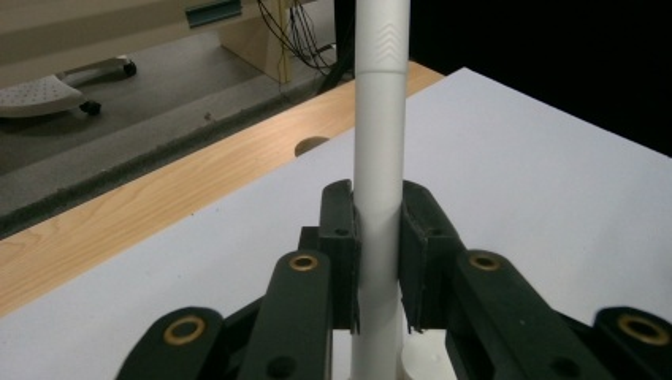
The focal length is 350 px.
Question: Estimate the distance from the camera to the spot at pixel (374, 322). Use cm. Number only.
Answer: 9.5

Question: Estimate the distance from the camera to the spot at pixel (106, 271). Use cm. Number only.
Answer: 24.7

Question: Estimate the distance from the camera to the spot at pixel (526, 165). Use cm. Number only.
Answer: 33.8

